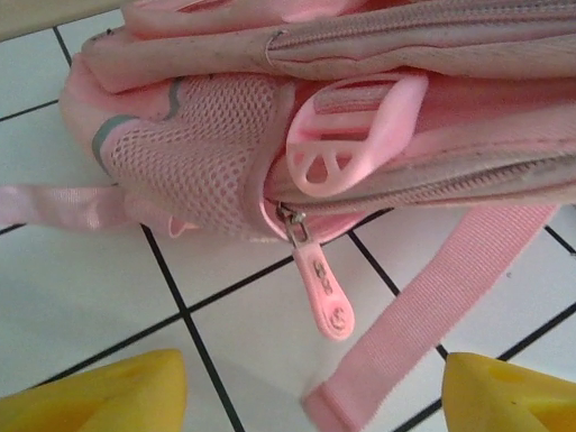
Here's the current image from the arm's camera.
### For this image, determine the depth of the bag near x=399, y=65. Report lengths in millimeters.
approximately 112 millimeters

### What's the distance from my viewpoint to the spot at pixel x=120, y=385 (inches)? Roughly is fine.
approximately 3 inches

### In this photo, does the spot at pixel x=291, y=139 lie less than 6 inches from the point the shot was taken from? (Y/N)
Y

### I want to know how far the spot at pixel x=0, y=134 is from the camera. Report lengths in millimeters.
approximately 309 millimeters

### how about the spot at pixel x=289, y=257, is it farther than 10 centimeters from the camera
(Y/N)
Y

